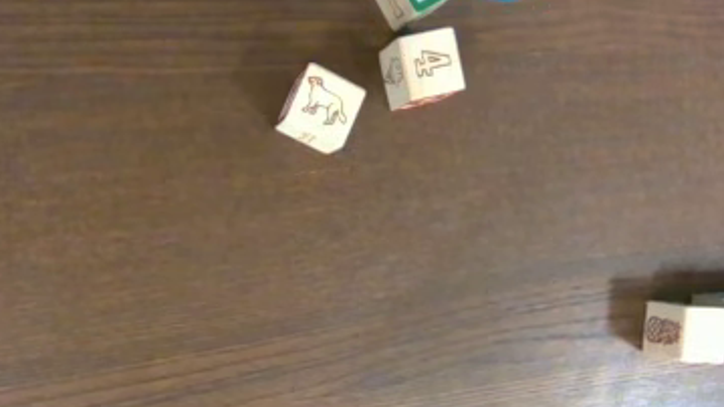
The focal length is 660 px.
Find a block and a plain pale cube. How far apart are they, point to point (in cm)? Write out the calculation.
Block: at (420, 59), depth: about 31.2 cm
Plain pale cube: at (325, 99), depth: about 30.4 cm
Difference across the image: about 5.0 cm
Depth difference = 31.2 - 30.4 = 0.8 cm
Straight-line distance = sqrt(difference across the image^2 + depth difference^2) = sqrt(5.0^2 + 0.8^2) = 5.1 cm
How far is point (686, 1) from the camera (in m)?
0.375
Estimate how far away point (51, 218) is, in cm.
31.2
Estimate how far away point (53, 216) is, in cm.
31.2
